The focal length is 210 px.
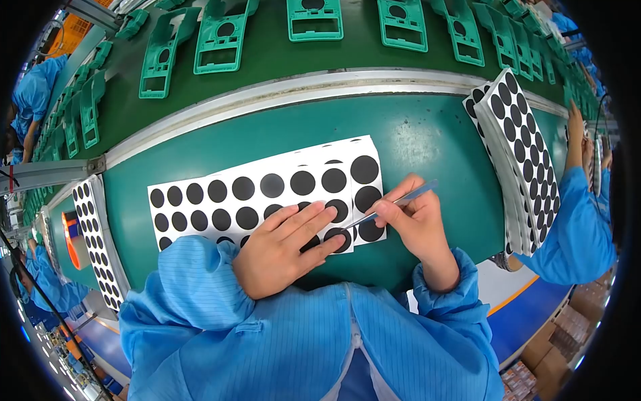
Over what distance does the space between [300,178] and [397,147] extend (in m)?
0.135

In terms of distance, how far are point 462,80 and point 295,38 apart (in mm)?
283

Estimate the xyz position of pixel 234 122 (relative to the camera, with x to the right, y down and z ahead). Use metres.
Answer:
(-0.116, -0.105, 0.247)

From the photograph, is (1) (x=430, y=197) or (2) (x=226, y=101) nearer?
(1) (x=430, y=197)

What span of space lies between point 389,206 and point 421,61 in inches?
10.07

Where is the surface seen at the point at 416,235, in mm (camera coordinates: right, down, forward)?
(103, 37, 203)

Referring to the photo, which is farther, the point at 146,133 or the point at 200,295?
the point at 146,133

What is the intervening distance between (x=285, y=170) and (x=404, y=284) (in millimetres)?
259

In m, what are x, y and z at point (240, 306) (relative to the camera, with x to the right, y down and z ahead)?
(-0.081, 0.111, 0.182)

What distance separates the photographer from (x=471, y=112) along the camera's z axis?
0.248 m

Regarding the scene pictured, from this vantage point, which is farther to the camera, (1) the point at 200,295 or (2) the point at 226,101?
(2) the point at 226,101

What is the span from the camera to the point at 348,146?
249mm

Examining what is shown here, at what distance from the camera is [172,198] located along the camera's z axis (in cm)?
24.3

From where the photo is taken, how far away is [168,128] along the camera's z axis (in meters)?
0.244

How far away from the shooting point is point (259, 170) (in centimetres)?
24.4

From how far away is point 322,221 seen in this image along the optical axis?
238mm

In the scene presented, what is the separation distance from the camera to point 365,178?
0.249 metres

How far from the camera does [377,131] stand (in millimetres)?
255

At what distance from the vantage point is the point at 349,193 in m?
0.253

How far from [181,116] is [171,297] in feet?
0.836

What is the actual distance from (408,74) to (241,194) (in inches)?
11.56
